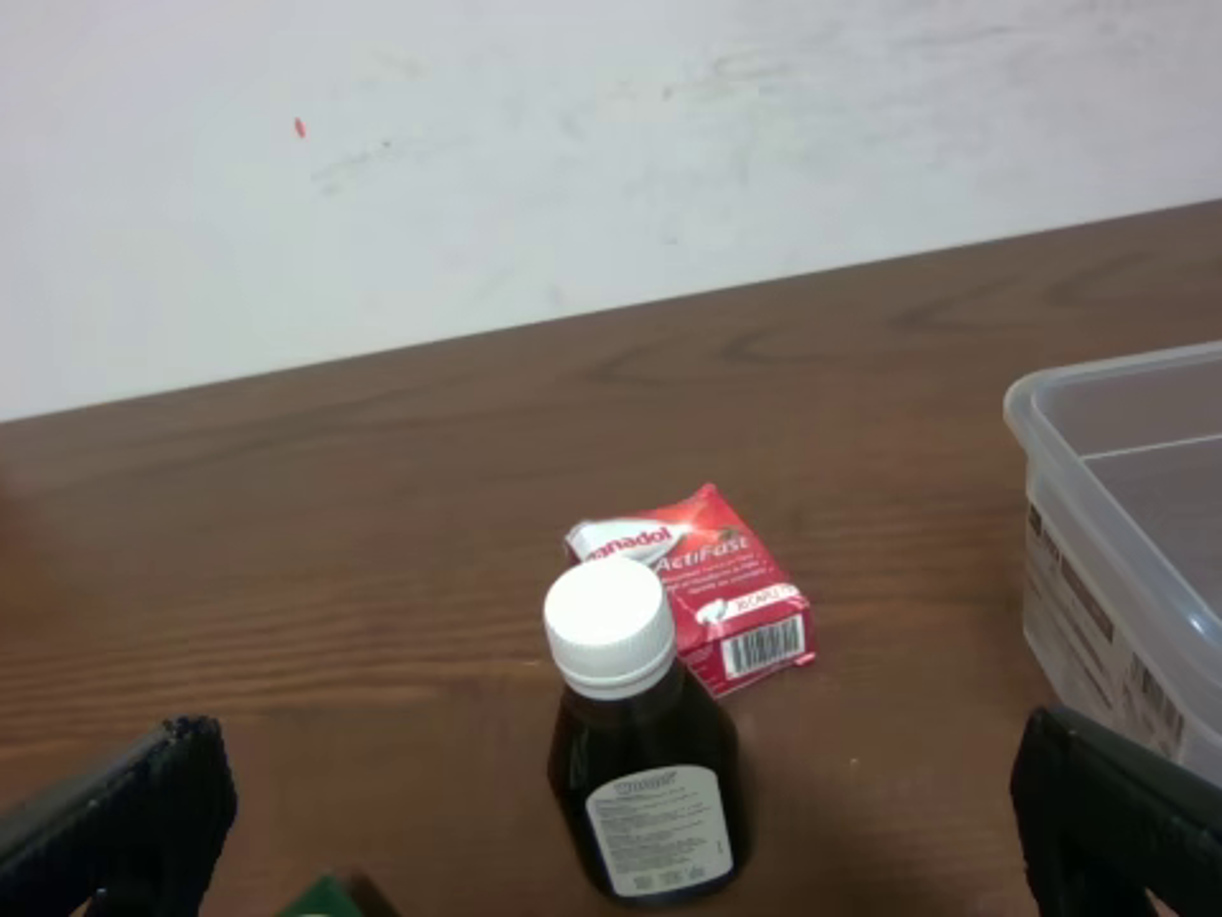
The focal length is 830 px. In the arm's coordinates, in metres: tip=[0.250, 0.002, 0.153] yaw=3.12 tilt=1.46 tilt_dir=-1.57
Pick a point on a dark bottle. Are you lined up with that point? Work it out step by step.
Dark bottle: at (642, 750)
Where the gripper would land if it went straight down: below the picture
Gap right in the picture ≈ -0.005 m
Gap up in the picture ≈ 0.073 m
Picture right, in the arm's axes = (cos(yaw), sin(yaw)) = (cos(3.12), sin(3.12)) = (-1.000, 0.022)
Picture up, in the arm's axes = (-sin(yaw), cos(yaw)) = (-0.022, -1.000)
Move = gap right × picture right + gap up × picture up = -0.005 × (-1.000, 0.022) + 0.073 × (-0.022, -1.000) = (0.003, -0.073) m
New position = tip + move = (0.250, 0.002) + (0.003, -0.073) = (0.253, -0.071) m
Length of the move = √(0.003² + (-0.073)²) = 0.073 m
Lined up (within 0.02 m)? 0.073 ≥ 0.02, so no
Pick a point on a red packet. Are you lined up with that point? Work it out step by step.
Red packet: at (739, 607)
Where the gripper would land if it went straight down: below the picture
Gap right in the picture ≈ 0.028 m
Gap up in the picture ≈ 0.158 m
Picture right, in the arm's axes = (cos(yaw), sin(yaw)) = (cos(3.12), sin(3.12)) = (-1.000, 0.022)
Picture up, in the arm's axes = (-sin(yaw), cos(yaw)) = (-0.022, -1.000)
Move = gap right × picture right + gap up × picture up = 0.028 × (-1.000, 0.022) + 0.158 × (-0.022, -1.000) = (-0.031, -0.157) m
New position = tip + move = (0.250, 0.002) + (-0.031, -0.157) = (0.219, -0.155) m
Length of the move = √((-0.031)² + (-0.157)²) = 0.160 m
Lined up (within 0.02 m)? 0.160 ≥ 0.02, so no
